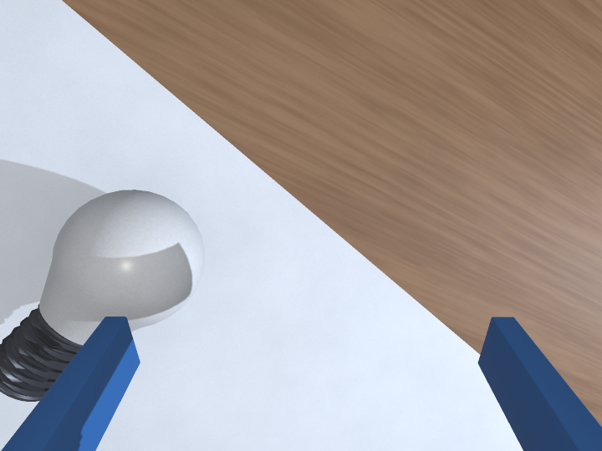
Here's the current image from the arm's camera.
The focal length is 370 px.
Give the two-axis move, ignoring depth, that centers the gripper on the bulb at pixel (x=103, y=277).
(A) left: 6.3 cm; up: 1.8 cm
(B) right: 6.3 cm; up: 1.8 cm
A

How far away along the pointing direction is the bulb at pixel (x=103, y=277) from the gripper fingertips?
0.7 cm.

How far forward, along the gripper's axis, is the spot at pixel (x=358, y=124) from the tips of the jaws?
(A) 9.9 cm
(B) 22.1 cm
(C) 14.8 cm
A

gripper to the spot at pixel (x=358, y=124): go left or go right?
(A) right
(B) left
A

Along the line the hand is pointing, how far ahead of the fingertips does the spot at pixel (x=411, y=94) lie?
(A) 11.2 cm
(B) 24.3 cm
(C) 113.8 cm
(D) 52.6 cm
A

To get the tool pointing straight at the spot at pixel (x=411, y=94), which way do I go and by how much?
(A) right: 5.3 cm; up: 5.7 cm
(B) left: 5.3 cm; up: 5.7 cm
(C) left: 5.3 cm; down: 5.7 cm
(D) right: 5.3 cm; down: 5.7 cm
A

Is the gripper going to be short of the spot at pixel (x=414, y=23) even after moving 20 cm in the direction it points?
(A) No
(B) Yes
A

